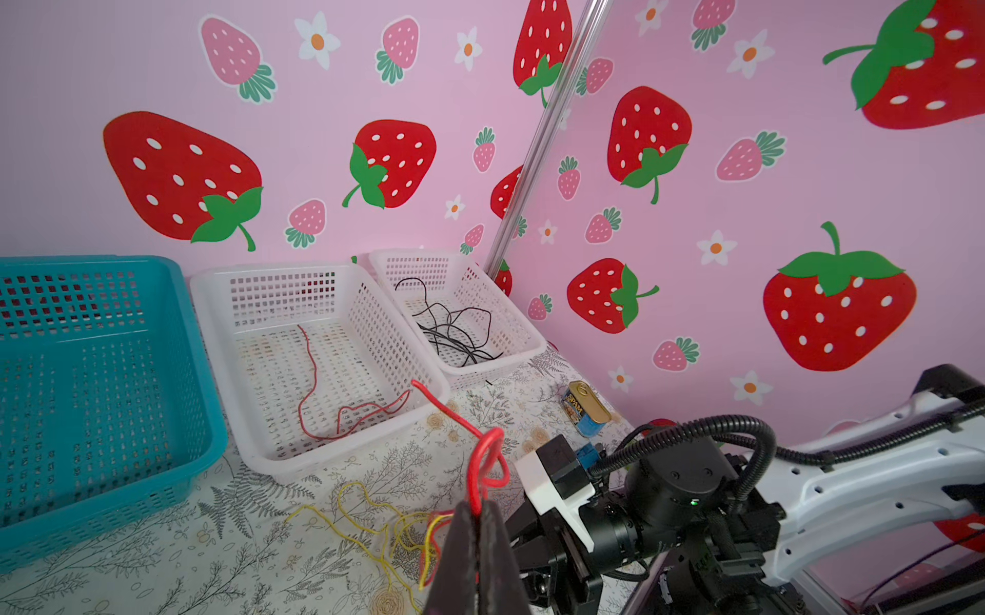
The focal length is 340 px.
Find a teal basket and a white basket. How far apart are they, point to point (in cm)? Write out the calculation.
Teal basket: at (111, 415), depth: about 42.3 cm
White basket: at (254, 304), depth: about 57.3 cm
Difference in the image plane: about 15.8 cm
Depth difference = 57.3 - 42.3 = 15.0 cm
Total distance = sqrt(difference in the image plane^2 + depth difference^2) = sqrt(15.8^2 + 15.0^2) = 21.8 cm
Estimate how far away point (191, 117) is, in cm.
47.2
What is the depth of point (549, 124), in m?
0.859
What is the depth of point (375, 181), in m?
0.693
